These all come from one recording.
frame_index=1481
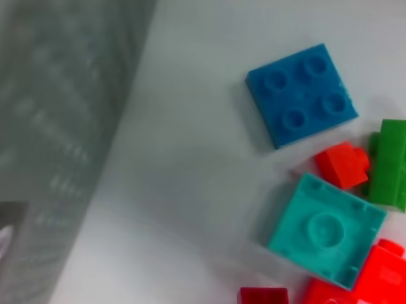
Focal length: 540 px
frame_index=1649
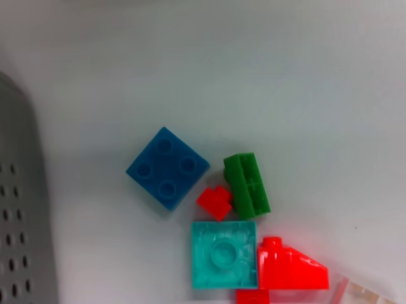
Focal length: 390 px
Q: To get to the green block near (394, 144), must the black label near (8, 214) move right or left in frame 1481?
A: right
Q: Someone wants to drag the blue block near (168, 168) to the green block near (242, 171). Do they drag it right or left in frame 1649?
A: right
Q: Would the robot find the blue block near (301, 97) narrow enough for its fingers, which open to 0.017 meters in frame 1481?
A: no
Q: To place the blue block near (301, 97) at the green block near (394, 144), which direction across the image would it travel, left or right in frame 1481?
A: right
